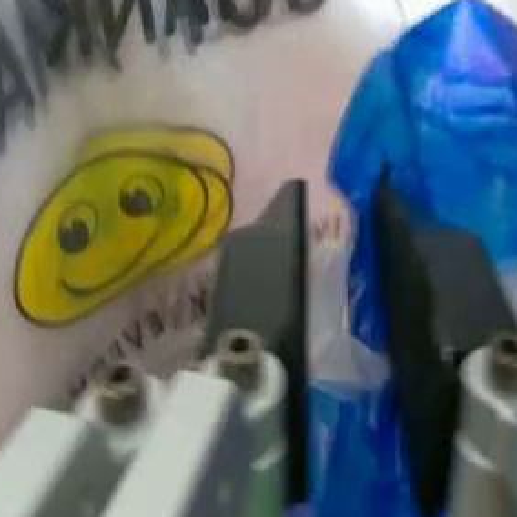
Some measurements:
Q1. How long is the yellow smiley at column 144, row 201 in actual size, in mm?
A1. 113 mm

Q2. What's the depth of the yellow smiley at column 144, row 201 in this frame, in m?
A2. 0.310 m

